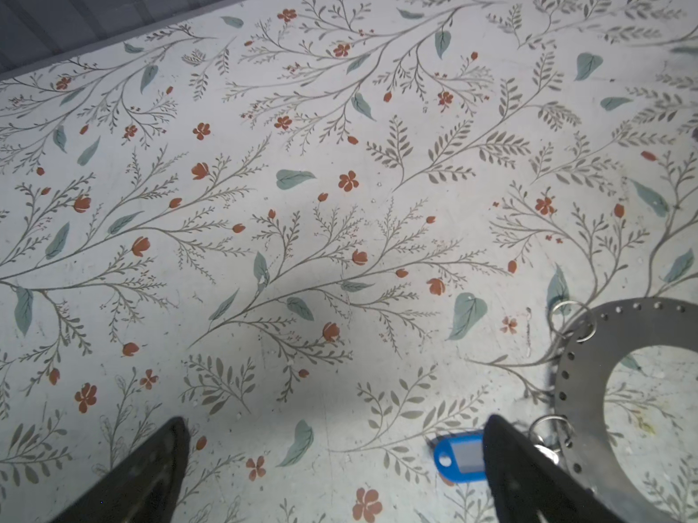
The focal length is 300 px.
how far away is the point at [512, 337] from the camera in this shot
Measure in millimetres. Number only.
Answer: 195
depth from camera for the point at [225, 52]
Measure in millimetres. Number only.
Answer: 289
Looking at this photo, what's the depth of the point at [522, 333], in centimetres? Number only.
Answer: 19.5
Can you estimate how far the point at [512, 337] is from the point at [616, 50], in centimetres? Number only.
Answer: 24.8
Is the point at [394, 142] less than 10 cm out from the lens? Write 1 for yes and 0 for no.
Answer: 0
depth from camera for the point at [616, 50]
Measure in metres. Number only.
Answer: 0.259
